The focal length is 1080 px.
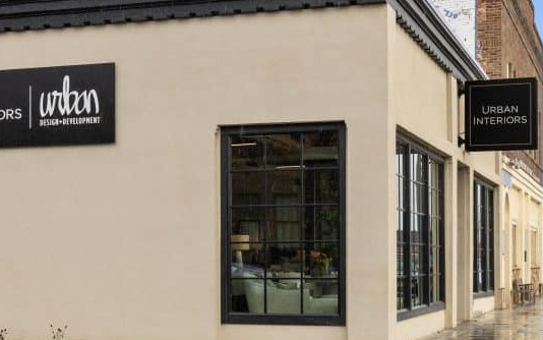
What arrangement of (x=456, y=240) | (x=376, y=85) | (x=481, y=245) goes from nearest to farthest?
(x=376, y=85) → (x=456, y=240) → (x=481, y=245)

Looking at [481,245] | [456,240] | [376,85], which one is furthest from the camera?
[481,245]

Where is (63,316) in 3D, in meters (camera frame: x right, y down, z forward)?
(-3.20, 2.24, 16.60)

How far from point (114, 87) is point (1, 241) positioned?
122 inches

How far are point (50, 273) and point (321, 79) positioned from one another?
523 centimetres

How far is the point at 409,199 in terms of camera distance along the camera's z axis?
1768 centimetres

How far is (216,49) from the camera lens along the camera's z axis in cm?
1603

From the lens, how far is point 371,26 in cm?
1540

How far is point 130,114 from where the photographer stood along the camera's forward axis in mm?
16453

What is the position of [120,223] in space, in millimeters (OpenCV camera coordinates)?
(-2309, 815, 16444)

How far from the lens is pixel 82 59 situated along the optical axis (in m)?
16.7

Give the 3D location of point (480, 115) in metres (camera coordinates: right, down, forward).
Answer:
(4.23, -1.10, 21.85)

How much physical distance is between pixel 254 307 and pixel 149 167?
2647 millimetres

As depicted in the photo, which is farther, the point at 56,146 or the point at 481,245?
the point at 481,245

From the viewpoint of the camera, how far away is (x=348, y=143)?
609 inches

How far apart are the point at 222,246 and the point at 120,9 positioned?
13.0ft

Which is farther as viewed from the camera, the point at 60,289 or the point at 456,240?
the point at 456,240

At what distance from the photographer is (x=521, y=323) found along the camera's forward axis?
74.3ft

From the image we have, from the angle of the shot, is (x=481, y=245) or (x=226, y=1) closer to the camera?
(x=226, y=1)

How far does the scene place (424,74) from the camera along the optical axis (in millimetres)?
18661

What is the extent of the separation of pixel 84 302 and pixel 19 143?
2.74m

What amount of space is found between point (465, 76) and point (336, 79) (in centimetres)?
801

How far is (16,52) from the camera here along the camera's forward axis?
1712 centimetres
